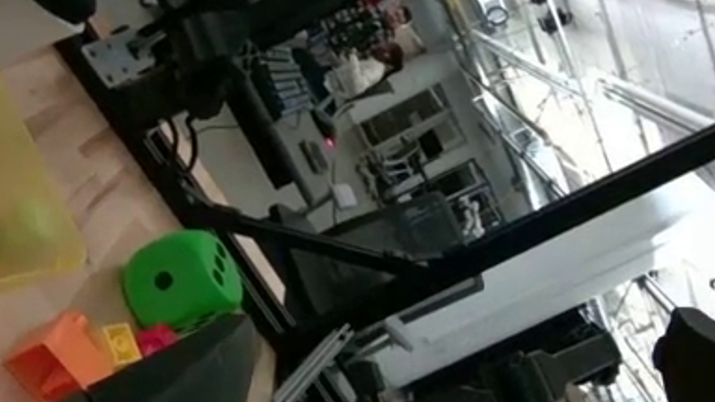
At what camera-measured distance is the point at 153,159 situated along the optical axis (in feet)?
2.341

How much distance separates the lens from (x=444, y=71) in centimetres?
466.6

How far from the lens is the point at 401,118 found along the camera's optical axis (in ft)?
15.101

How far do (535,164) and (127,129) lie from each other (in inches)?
170.46

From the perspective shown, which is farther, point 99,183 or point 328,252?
point 328,252

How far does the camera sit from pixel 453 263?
77.4 cm

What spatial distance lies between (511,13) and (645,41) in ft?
3.363

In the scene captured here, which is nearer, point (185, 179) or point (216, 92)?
point (216, 92)

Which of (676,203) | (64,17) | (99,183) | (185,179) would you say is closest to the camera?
(64,17)

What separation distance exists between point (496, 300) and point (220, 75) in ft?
10.184

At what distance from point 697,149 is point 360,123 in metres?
3.953

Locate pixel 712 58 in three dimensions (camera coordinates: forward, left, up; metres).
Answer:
(3.515, -2.137, 0.859)

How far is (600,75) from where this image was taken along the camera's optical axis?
460.4cm

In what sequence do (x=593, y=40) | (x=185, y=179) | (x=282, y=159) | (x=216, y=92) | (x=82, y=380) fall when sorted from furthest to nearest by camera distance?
(x=593, y=40)
(x=282, y=159)
(x=185, y=179)
(x=216, y=92)
(x=82, y=380)

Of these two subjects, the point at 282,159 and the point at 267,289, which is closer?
the point at 267,289

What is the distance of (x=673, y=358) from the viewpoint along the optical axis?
0.096 meters

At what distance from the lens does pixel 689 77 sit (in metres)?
3.815

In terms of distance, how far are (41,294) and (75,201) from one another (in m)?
0.124

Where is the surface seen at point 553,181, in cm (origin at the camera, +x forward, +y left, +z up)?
(467.0, -155.1, 15.3)

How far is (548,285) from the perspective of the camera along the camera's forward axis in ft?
11.522

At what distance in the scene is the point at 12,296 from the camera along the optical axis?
42.7 centimetres

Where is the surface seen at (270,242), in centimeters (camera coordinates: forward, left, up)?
(76.6, 10.7, -5.3)

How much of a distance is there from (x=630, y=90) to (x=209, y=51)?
168.10 inches
